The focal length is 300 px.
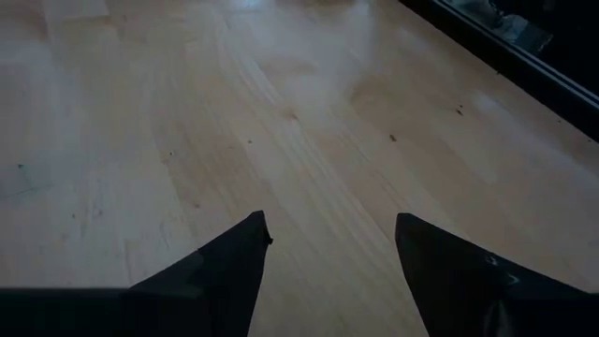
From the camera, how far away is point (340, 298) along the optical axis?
133 mm

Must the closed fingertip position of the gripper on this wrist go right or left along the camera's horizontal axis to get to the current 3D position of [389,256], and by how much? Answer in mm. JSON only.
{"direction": "right", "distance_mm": 33}

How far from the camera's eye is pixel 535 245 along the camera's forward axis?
0.547 feet

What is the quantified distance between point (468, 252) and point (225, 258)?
2.26 inches

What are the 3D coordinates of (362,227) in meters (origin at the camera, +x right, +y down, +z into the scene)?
(0.032, 0.030, 0.158)

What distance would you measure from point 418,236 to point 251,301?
5.2cm

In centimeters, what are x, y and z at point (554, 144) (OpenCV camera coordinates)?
(19.3, -1.9, 22.8)

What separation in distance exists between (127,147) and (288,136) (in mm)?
92

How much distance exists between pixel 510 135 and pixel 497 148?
2.4 centimetres

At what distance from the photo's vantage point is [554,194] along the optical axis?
195 millimetres

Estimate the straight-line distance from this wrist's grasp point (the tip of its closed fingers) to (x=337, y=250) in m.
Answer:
0.044

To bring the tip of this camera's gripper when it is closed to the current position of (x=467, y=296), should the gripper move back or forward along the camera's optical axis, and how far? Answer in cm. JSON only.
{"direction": "back", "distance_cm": 4.4}

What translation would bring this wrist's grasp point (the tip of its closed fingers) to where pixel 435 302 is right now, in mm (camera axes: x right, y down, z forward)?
(25, 16, -30)

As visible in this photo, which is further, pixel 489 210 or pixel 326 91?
pixel 326 91

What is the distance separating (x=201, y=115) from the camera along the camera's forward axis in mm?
190

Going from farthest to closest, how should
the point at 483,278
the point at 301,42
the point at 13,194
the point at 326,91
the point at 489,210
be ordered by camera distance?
the point at 301,42
the point at 326,91
the point at 489,210
the point at 13,194
the point at 483,278

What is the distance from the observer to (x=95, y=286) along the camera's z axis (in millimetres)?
124

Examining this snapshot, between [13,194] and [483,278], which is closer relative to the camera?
[483,278]

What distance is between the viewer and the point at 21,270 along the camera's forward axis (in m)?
0.121

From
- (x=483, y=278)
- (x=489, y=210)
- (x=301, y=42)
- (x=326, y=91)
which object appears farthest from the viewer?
(x=301, y=42)

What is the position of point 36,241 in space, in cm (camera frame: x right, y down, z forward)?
(-11.4, 3.1, 12.8)

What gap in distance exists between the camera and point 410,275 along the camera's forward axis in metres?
0.093

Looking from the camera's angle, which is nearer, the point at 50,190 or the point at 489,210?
the point at 50,190

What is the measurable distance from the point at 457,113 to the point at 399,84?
5.0 cm

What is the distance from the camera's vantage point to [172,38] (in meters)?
0.238

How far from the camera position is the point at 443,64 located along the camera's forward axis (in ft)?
0.916

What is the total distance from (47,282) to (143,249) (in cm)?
3.6
